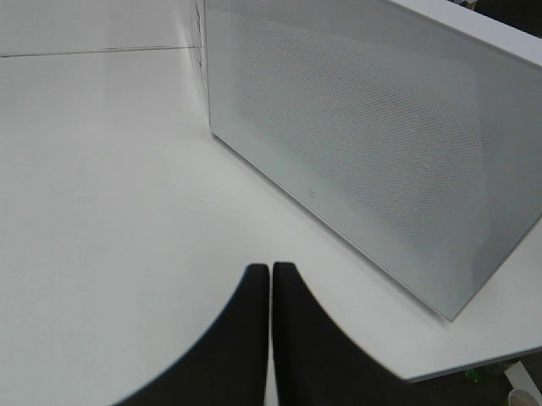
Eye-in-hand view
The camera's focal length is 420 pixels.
Now determine: the spot at pixel x=191, y=103 or the spot at pixel x=446, y=227, which is farther from the camera?
Answer:
The spot at pixel x=191, y=103
camera to the spot at pixel x=168, y=386 distance pls
Use meters.
Answer:
About 0.063 meters
Check if the spot at pixel x=471, y=63 is closer to camera than the spot at pixel x=363, y=267.
Answer:
Yes
Which is nearer in depth, the spot at pixel x=251, y=58 or the spot at pixel x=273, y=195?
Answer:
The spot at pixel x=251, y=58
Based on this photo, what's the distance between the spot at pixel x=446, y=227 and the spot at pixel x=251, y=58? Use meters.
Answer:
About 0.232 meters
